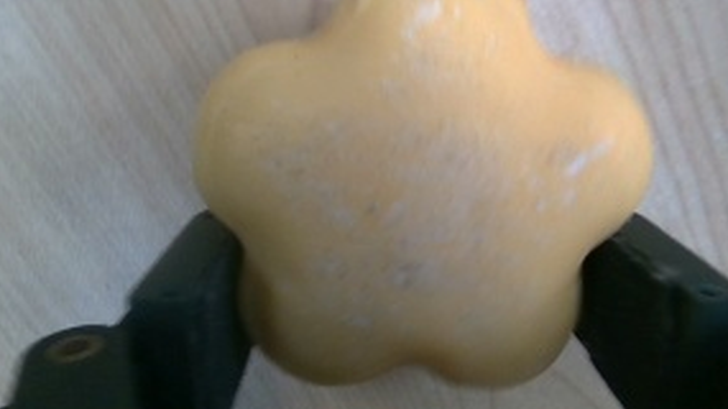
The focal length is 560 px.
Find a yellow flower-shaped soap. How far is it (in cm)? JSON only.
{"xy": [422, 157], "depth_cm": 7.1}
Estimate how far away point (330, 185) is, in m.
0.07
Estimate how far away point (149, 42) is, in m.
0.10
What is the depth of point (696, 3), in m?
0.10
